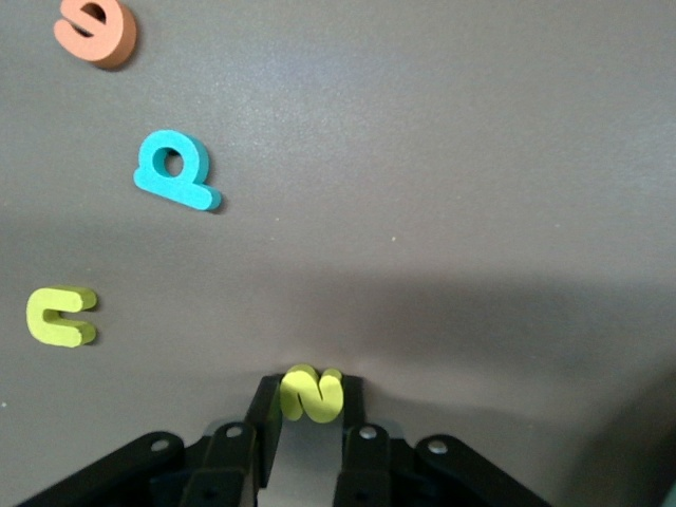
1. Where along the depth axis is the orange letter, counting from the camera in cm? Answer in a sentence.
The camera is 15 cm from the orange letter.
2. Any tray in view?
no
